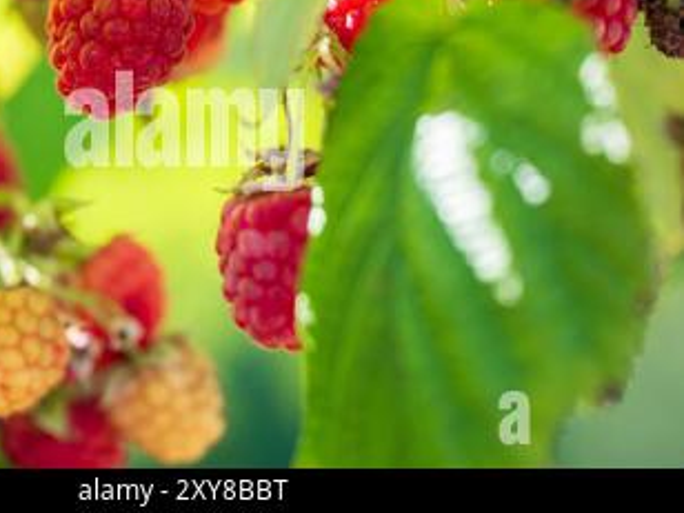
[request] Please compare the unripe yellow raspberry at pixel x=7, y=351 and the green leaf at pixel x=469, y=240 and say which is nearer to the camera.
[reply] the green leaf
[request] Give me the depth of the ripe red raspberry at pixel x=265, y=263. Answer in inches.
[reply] 15.9 inches
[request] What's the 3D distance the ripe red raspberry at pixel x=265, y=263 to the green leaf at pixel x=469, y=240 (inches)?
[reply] 2.2 inches
